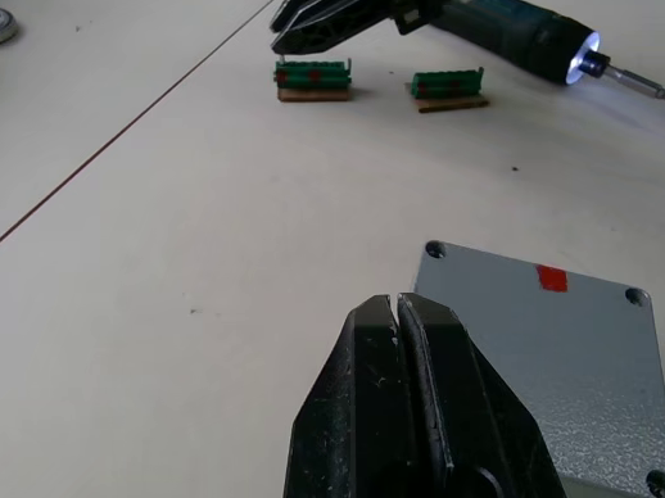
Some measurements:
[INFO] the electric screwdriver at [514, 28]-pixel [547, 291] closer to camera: pixel [547, 291]
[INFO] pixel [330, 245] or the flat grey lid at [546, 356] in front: flat grey lid at [546, 356]
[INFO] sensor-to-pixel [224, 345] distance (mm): 203
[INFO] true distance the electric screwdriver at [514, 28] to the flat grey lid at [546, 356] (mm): 272
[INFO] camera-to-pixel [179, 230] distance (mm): 243
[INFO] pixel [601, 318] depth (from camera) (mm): 155
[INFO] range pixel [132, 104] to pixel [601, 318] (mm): 275
